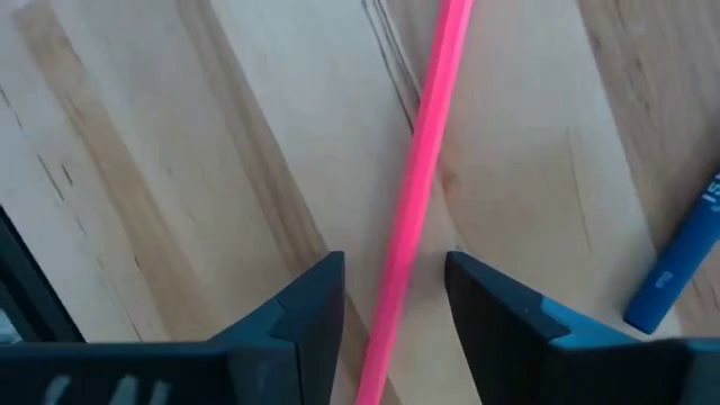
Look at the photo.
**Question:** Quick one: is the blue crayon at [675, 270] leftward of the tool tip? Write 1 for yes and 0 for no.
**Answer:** 0

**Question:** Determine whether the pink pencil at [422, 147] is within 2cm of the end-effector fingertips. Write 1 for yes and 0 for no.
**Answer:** 0

